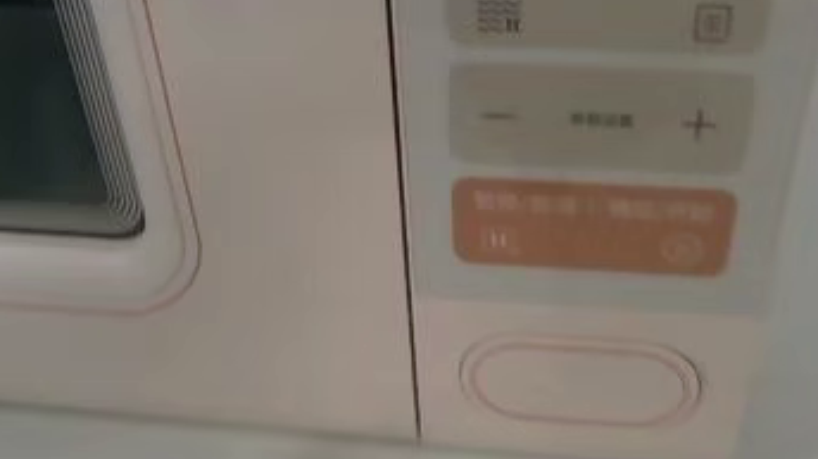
Determine the length of the button. Answer in cm. Answer in JSON. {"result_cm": 5.6}
What's the 3D distance the button at (576, 384) to the orange key at (595, 227)? Answer in cm. Answer in JSON. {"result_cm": 4.7}
I need the length of the orange key. Answer in cm. Answer in JSON. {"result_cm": 5.8}
From this vantage point, how far off is the orange key? Answer in cm. Answer in JSON. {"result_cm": 19.7}
